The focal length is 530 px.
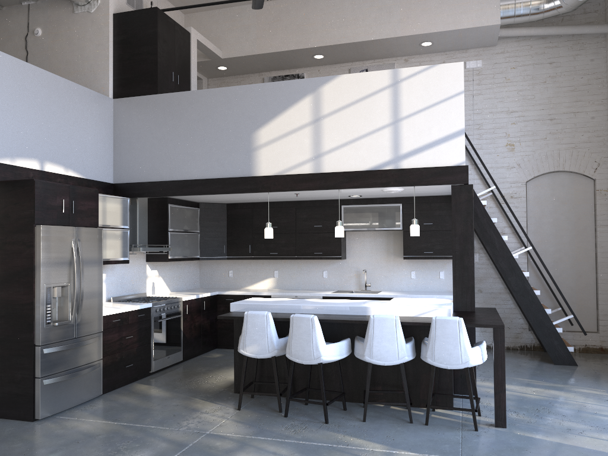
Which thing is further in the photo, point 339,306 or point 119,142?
point 119,142

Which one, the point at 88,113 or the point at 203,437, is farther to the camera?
the point at 88,113

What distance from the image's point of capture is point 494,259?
7.08 m

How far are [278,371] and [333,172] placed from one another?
2.25 m

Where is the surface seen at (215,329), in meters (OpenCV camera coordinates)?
(-1.35, 1.43, 8.08)

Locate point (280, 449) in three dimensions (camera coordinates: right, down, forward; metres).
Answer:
(-0.18, 1.63, 4.03)

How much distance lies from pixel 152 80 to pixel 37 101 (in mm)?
1538

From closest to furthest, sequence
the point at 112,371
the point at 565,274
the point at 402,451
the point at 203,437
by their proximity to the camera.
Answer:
1. the point at 402,451
2. the point at 203,437
3. the point at 112,371
4. the point at 565,274

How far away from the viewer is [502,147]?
7986 mm

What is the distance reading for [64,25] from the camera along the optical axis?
23.1 ft

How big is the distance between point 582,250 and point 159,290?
20.5 ft

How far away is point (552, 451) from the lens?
3.94m

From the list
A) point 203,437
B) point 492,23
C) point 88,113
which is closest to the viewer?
point 203,437

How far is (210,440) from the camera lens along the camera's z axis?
4.22 m

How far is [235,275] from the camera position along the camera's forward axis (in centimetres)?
879

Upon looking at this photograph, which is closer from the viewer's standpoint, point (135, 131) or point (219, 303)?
point (135, 131)

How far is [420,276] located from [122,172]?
4475 mm

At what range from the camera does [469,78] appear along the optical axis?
8.15 m

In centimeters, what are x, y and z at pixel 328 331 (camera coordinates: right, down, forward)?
(25, 96, 533)

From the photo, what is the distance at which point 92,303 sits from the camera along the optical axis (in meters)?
5.38

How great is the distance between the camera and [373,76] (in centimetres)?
583

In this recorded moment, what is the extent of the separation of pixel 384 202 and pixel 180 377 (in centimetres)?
374

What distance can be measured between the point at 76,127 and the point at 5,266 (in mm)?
2038
